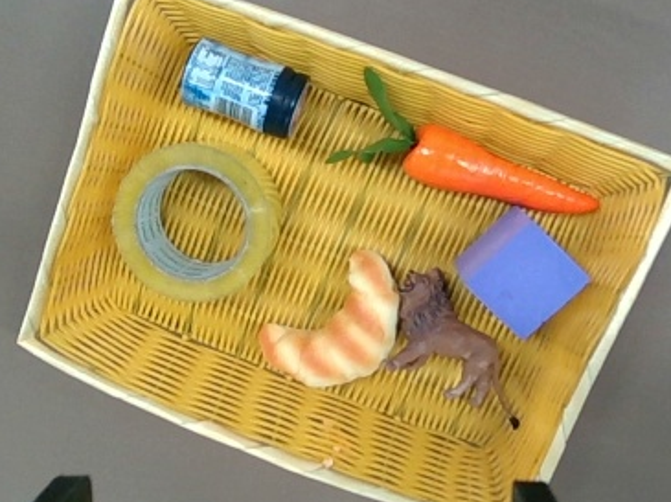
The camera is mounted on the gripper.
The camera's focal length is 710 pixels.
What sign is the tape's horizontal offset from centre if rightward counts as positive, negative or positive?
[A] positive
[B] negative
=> B
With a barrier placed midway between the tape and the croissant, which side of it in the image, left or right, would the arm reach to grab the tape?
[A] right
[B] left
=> B
